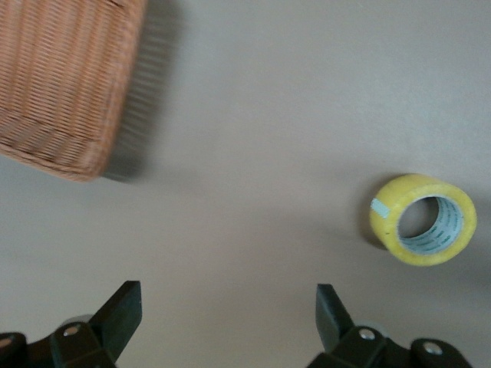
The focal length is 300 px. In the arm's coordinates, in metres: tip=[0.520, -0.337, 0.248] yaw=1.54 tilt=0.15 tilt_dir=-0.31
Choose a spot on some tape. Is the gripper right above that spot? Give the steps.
Tape: pixel (437, 245)
Where the gripper would land: (247, 191)
Gap right in the image ≈ 0.239 m
Gap up in the image ≈ -0.063 m
Image right, in the arm's axes = (cos(yaw), sin(yaw)) = (cos(1.54), sin(1.54)) = (0.031, 1.000)
Image up, in the arm's axes = (-sin(yaw), cos(yaw)) = (-1.000, 0.031)
Move = gap right × image right + gap up × image up = 0.239 × (0.031, 1.000) + (-0.063) × (-1.000, 0.031) = (0.070, 0.237) m
Goal = tip + move = (0.520, -0.337) + (0.070, 0.237) = (0.590, -0.100) m
Distance to move = √(0.070² + 0.237²) = 0.247 m
Lined up (within 0.02 m)? 0.247 ≥ 0.02, so no
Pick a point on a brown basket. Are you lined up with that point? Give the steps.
Brown basket: pixel (69, 50)
Where the gripper would land: (247, 191)
Gap right in the image ≈ -0.217 m
Gap up in the image ≈ 0.183 m
Image right, in the arm's axes = (cos(yaw), sin(yaw)) = (cos(1.54), sin(1.54)) = (0.031, 1.000)
Image up, in the arm's axes = (-sin(yaw), cos(yaw)) = (-1.000, 0.031)
Move = gap right × image right + gap up × image up = -0.217 × (0.031, 1.000) + 0.183 × (-1.000, 0.031) = (-0.190, -0.211) m
Goal = tip + move = (0.520, -0.337) + (-0.190, -0.211) = (0.330, -0.548) m
Distance to move = √((-0.190)² + (-0.211)²) = 0.284 m
Lined up (within 0.02 m)? 0.284 ≥ 0.02, so no
